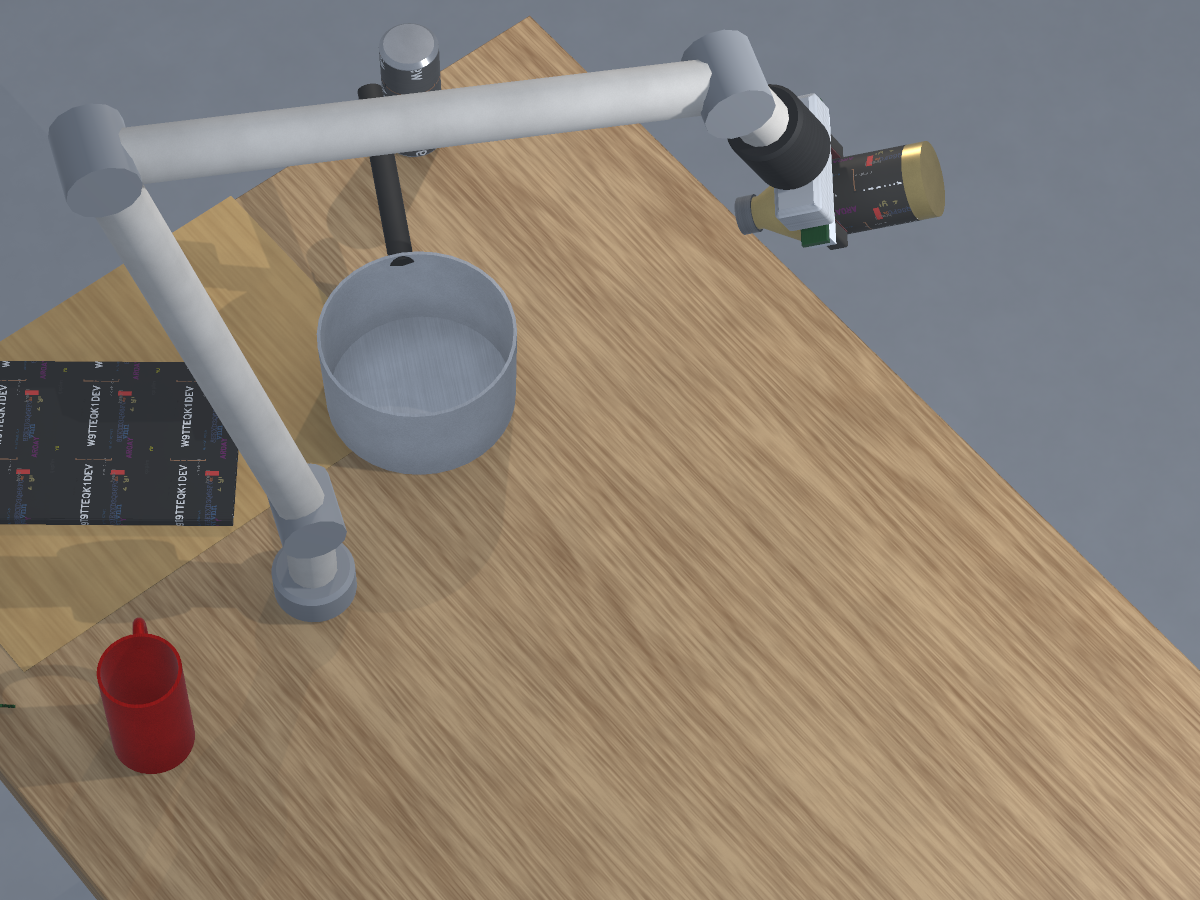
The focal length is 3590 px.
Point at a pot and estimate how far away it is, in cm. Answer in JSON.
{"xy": [416, 349], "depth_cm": 314.8}
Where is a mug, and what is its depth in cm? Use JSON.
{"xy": [146, 701], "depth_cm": 295.8}
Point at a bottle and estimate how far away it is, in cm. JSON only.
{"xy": [865, 192], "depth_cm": 273.8}
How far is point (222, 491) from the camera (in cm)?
306.3
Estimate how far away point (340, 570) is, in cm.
299.3
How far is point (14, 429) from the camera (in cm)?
309.6
